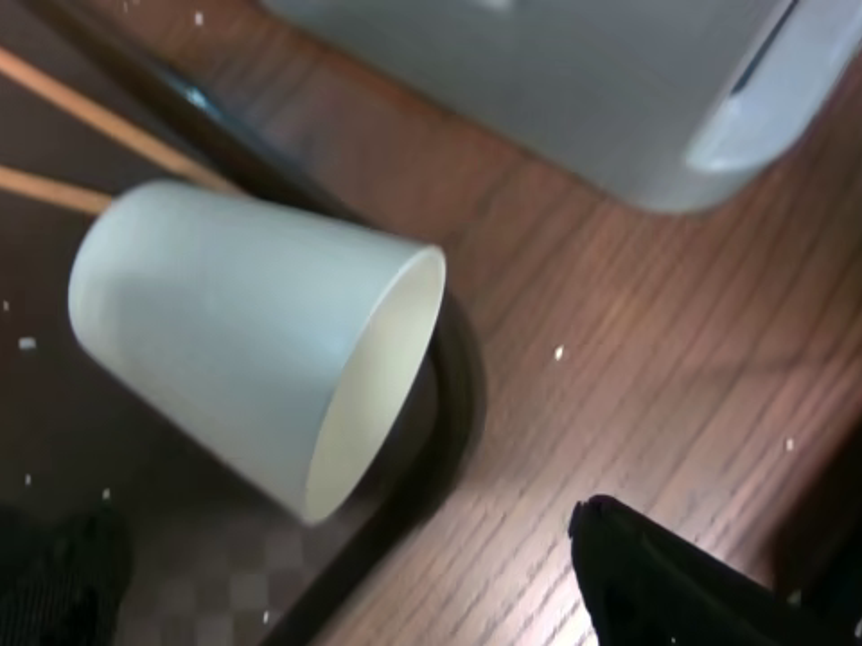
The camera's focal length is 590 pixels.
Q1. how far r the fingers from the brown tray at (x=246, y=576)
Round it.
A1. 11 centimeters

